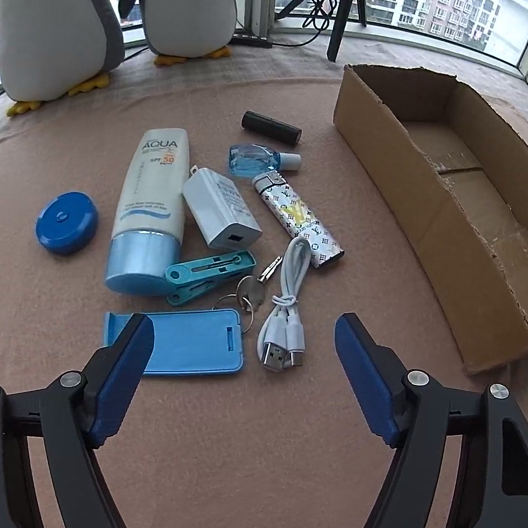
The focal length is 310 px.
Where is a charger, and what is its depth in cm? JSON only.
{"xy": [220, 214], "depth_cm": 16.6}
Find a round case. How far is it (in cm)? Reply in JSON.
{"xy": [67, 223], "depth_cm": 18.3}
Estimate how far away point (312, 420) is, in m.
0.137
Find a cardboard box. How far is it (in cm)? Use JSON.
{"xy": [390, 166], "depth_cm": 19.6}
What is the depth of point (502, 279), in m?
0.111
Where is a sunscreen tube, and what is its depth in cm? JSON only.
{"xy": [152, 200], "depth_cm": 17.7}
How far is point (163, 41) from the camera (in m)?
0.315
